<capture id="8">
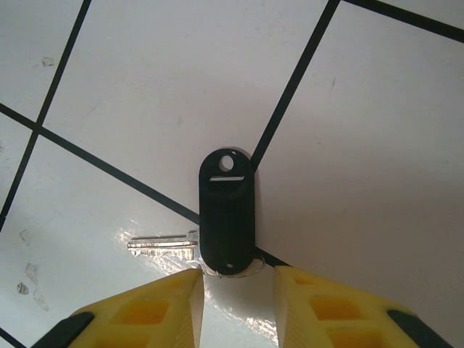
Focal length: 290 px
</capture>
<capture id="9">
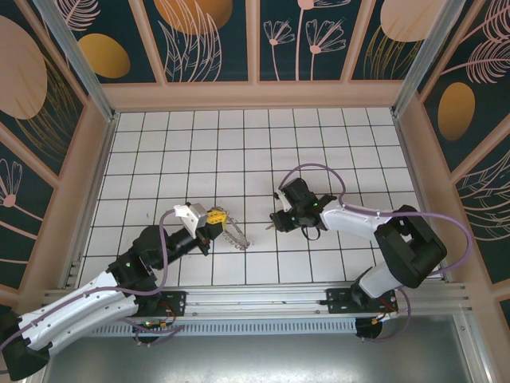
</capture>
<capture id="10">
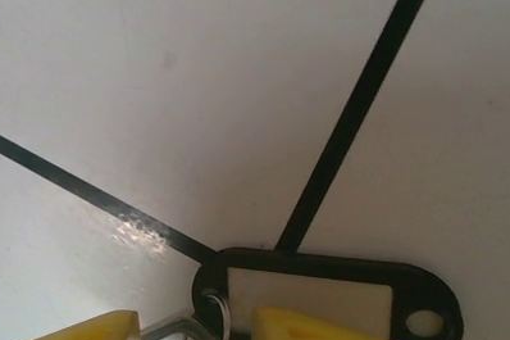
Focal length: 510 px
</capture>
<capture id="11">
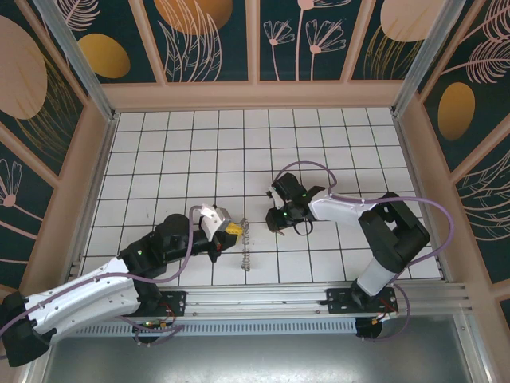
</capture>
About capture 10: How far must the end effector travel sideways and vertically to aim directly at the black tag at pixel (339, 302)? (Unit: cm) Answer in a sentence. Move 2.7 cm to the right and 0.4 cm up.
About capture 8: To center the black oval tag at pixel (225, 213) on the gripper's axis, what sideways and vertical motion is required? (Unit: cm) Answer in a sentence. Jog 0.4 cm to the left and 1.0 cm up.
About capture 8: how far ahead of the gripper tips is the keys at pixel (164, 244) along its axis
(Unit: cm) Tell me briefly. 2.7 cm.
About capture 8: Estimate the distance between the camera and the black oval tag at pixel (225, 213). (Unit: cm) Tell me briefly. About 11.2 cm from the camera.
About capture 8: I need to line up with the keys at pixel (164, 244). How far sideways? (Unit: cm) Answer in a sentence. It comes to 3.1 cm to the left.
